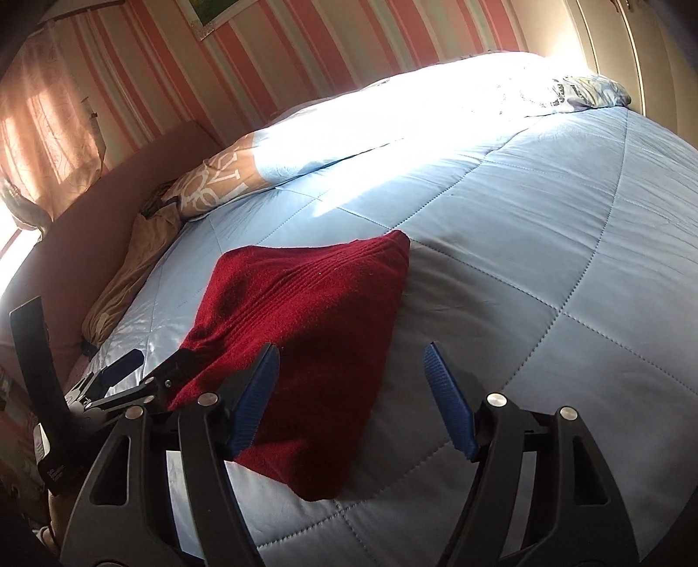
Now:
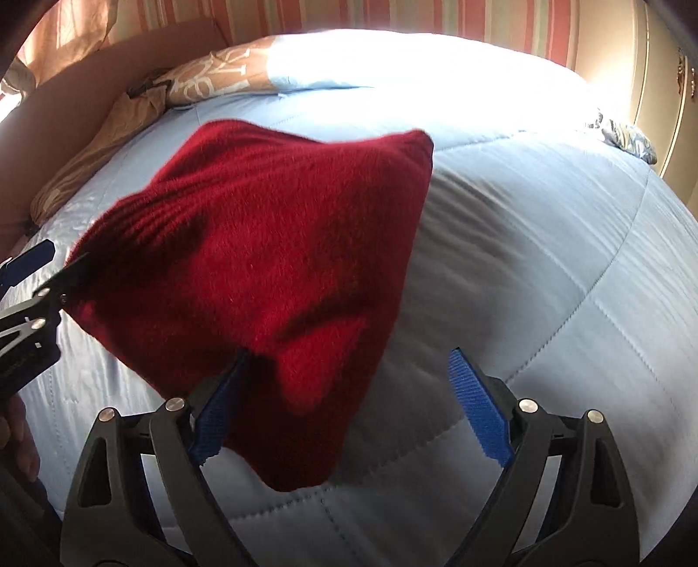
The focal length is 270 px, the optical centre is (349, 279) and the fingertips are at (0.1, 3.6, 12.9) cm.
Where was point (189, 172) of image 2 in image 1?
[234, 307]
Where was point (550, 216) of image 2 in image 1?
[519, 240]
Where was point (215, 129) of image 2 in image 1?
[236, 260]
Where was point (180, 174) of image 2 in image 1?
[227, 310]
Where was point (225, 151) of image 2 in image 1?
[252, 280]
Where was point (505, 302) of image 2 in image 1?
[478, 350]
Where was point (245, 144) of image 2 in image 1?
[264, 268]
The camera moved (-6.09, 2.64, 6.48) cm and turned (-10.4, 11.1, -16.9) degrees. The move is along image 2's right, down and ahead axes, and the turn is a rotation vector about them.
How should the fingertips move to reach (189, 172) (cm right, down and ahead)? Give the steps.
Match in image 1: (234, 307)
Lens distortion: too large to triangulate
Depth by eye ≈ 16.2 cm
Right of the camera ≈ -11.7 cm
Down from the camera ≈ -7.9 cm
From the fingertips = (right, down, depth) - fingertips = (-11.7, -7.9, 16.2) - (0.1, 3.6, 12.9) = (-11.8, -11.5, 3.3) cm
Between the fingers? no
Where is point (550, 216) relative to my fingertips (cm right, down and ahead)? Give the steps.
Match in image 1: (519, 240)
Lens distortion: too large to triangulate
Depth by eye ≈ 22.2 cm
Right of the camera ≈ 21.4 cm
Down from the camera ≈ -6.7 cm
From the fingertips = (right, down, depth) - fingertips = (21.4, -6.7, 22.2) - (0.1, 3.6, 12.9) = (21.3, -10.3, 9.3) cm
Between the fingers? no
